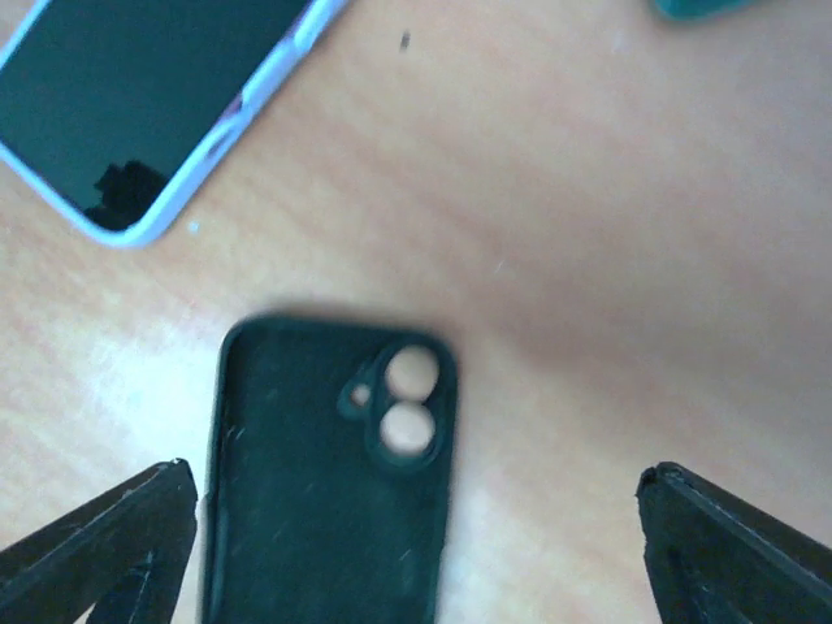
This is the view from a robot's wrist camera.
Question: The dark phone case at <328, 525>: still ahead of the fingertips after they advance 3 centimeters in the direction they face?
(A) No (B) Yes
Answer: B

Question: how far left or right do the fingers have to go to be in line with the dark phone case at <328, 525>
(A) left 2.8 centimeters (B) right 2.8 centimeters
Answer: A

